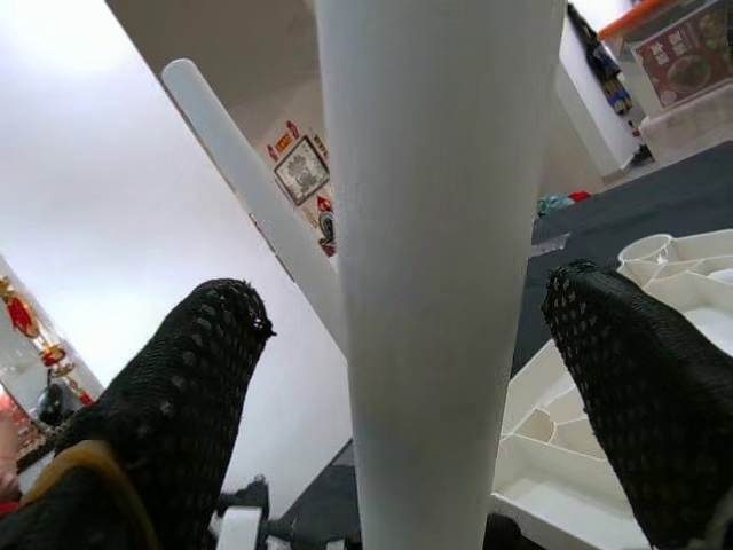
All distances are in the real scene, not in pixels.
### how far apart pixel 698,464 and pixel 425,69
A rough figure will do.
approx 6 centimeters

### what is distance of pixel 698,464 to the camera
A rough figure will do.
That's 6 centimeters.

### Tell me the distance from the viewpoint to pixel 613,312. A rough figure will do.
Somewhere near 8 centimeters.

### If you stretched a string from pixel 660,528 straight to pixel 613,312, how long would it be? A rough figure will do.
Around 3 centimeters, point to point.

### Determine the distance from pixel 583,233 to pixel 423,44. A rough figure will do.
My estimate is 74 centimeters.

